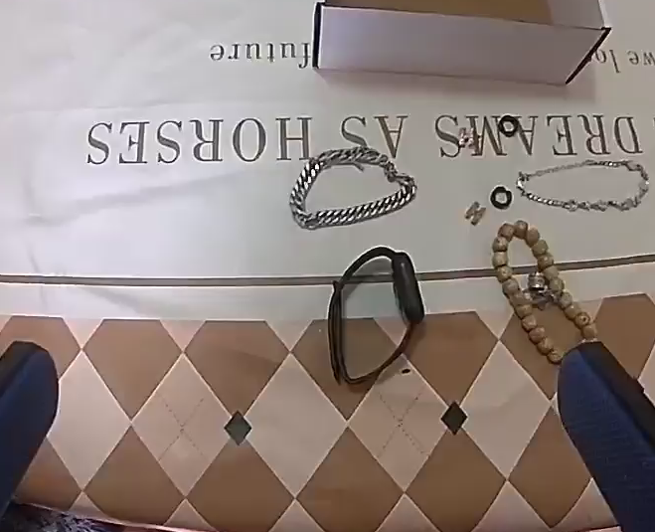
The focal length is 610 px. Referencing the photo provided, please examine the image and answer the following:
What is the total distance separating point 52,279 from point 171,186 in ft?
0.307

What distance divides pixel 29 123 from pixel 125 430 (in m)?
0.207

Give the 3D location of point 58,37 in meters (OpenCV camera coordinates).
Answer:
(-0.190, -0.156, 0.376)

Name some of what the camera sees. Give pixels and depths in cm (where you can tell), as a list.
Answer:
- tablecloth (121, 210): 35.4 cm
- thick silver chain (350, 190)
- bead bracelet (539, 294)
- thin chain (583, 187)
- black wristband (375, 314): 35.0 cm

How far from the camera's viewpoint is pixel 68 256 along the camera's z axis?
0.345 metres

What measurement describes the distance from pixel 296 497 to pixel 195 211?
0.177 m

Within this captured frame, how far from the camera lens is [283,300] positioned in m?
0.349

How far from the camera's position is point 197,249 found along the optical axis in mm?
352

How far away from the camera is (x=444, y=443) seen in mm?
337

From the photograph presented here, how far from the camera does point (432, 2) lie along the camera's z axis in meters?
0.395

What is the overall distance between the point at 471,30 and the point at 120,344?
10.74 inches

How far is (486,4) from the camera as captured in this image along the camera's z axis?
395 millimetres

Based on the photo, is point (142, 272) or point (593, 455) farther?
point (142, 272)

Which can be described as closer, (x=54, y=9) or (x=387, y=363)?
(x=387, y=363)

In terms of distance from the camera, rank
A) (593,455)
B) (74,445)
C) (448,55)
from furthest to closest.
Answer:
(448,55)
(74,445)
(593,455)

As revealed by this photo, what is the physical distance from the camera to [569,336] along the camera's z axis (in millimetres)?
353

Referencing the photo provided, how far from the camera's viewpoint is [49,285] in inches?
13.43

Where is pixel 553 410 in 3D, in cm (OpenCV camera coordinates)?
(13.5, 9.0, 34.3)
